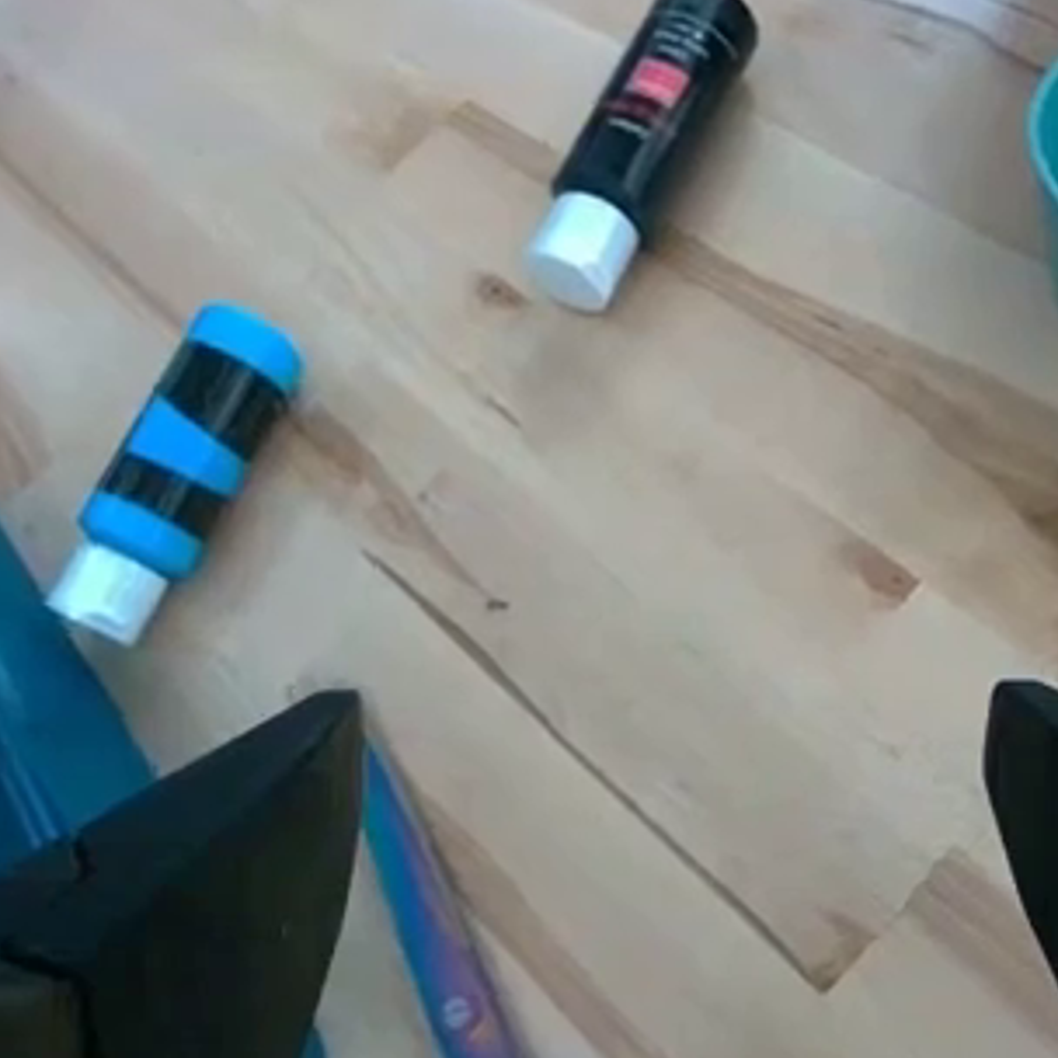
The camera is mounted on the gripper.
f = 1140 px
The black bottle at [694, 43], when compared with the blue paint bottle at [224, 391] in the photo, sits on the right.
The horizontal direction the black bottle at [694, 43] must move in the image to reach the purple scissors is left.
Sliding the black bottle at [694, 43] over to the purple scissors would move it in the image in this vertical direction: down.
